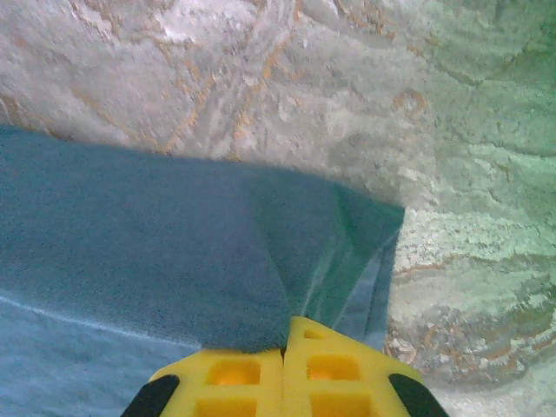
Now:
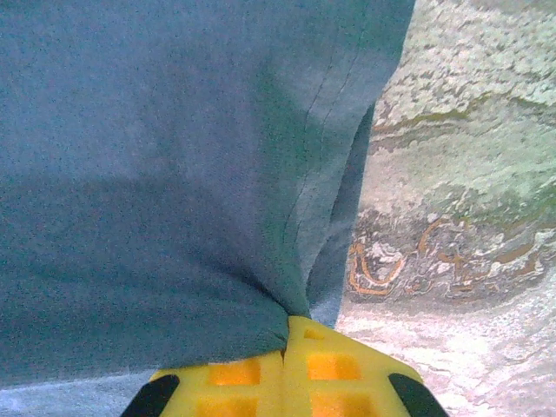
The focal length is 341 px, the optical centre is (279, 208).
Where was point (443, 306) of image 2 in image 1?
[449, 385]
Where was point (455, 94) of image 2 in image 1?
[433, 254]
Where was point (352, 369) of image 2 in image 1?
on the gripper
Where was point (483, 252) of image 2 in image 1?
[472, 350]
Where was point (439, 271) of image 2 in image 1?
[441, 360]
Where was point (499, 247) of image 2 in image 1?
[483, 347]
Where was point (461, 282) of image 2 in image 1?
[460, 370]
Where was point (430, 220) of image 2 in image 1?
[429, 326]
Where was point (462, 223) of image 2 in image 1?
[452, 330]
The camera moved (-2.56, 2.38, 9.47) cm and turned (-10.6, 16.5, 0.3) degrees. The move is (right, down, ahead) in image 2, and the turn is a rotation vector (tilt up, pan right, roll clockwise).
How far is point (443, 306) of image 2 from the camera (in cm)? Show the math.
In image 1: (449, 385)
Lens distortion: small
Corrected for the turn = (449, 385) rotated by (10.6, -16.5, -0.3) degrees = (332, 299)
Disparity in x = 332 − 443 = -111 px
Pixels from centre = 332 − 279 = 53 px
Depth = (focal length × move right − pixels from centre × move ahead) / disparity = (341 × (-2.56) − 53 × 9.47) / (-111) = (-872.96 − 501.91) / (-111) = -1374.87 / (-111) = 12.4 cm
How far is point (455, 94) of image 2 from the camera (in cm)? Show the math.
In image 1: (433, 254)
Lens distortion: small
Corrected for the turn = (433, 254) rotated by (10.6, -16.5, -0.3) degrees = (325, 189)
Disparity in x = 325 − 455 = -130 px
Pixels from centre = 325 − 279 = 46 px
Depth = (focal length × move right − pixels from centre × move ahead) / disparity = (341 × (-2.56) − 46 × 9.47) / (-130) = (-872.96 − 435.62) / (-130) = -1308.58 / (-130) = 10.1 cm
